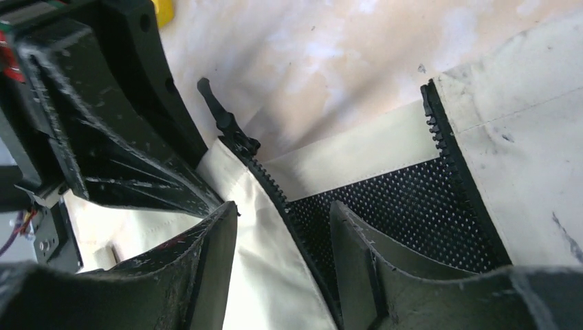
The depth of the slider near x=237, y=141 is 16.5 cm.
The distance from the camera to pixel x=141, y=47 is 13.4 cm.
A string stretched from pixel x=552, y=229 to pixel x=47, y=138 would measure 21.6 cm.
